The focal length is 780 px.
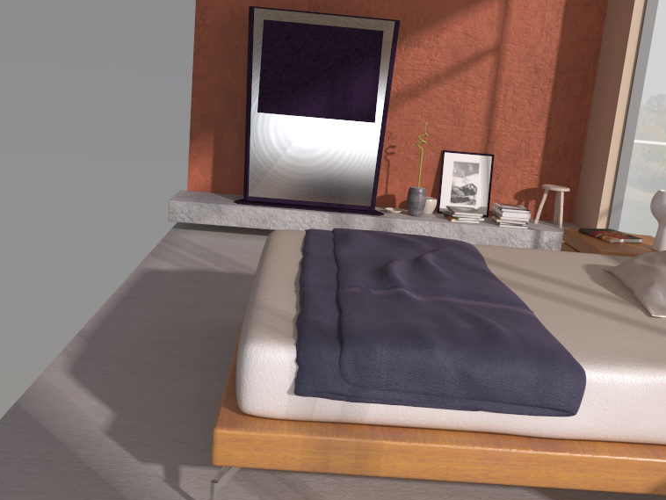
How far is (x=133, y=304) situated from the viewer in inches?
175

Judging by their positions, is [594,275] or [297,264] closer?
[297,264]

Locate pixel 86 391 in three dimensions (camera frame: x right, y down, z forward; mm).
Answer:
(-1028, 590, 3243)

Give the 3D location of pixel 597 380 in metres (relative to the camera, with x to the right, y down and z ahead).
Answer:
(0.82, 0.40, 2.41)

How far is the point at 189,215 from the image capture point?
21.0 ft

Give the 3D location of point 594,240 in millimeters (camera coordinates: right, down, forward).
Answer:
(1541, -57, 4592)

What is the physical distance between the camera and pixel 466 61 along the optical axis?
22.1 ft

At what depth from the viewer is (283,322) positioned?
101 inches

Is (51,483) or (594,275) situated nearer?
(51,483)

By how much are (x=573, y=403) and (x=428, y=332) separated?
1.59ft

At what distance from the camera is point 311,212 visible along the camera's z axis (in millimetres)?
6412

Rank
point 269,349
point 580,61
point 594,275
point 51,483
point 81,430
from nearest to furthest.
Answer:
point 269,349
point 51,483
point 81,430
point 594,275
point 580,61

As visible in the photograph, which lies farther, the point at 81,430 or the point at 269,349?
the point at 81,430

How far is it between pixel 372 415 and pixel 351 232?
159 cm

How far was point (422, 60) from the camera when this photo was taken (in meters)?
6.73

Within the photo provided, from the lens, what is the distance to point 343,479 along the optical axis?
2718 millimetres

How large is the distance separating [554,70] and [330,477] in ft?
16.7

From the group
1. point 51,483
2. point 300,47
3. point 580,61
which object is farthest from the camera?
point 580,61

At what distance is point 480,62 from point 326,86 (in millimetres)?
1419

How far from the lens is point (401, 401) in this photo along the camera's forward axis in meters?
2.37

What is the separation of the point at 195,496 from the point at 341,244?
4.93 ft

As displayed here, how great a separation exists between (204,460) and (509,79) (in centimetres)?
502

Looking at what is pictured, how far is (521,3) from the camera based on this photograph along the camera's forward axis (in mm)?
6658
